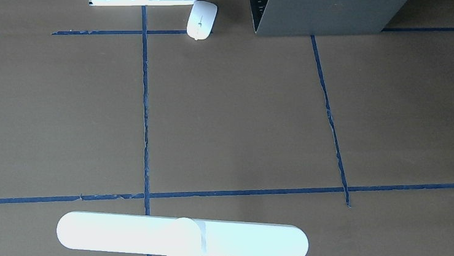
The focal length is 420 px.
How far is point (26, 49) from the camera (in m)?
0.965
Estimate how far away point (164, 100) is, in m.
0.923
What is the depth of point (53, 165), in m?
0.850
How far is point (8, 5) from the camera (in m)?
1.011
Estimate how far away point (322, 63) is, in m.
0.984
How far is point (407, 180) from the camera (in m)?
0.876
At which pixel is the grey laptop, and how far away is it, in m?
(289, 0), 0.875 m
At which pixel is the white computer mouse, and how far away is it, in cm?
(201, 18), 99.2 cm
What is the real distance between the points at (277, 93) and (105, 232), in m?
0.605
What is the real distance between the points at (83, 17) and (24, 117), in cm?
28.9
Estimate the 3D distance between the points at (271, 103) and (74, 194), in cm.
46.4
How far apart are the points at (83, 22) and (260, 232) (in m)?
0.733
